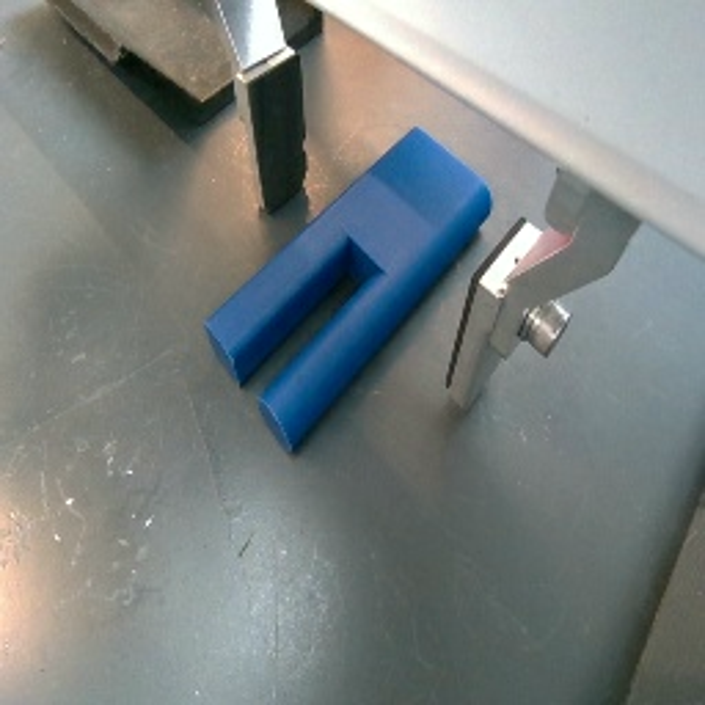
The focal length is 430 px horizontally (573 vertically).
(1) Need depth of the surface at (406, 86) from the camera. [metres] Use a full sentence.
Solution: From the viewpoint of this photo, the surface at (406, 86) is 0.201 m away.
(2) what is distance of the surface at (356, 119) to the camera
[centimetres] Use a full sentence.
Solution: The distance from the camera to the surface at (356, 119) is 19.1 cm.
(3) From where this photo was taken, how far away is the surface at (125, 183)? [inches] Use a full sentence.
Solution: The camera sees the surface at (125, 183) at a depth of 6.8 in.
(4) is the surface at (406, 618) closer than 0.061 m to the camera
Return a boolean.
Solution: false
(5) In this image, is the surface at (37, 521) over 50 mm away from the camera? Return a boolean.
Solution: true
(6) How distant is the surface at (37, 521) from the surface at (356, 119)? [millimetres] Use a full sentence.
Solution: The distance of the surface at (356, 119) from the surface at (37, 521) is about 163 mm.
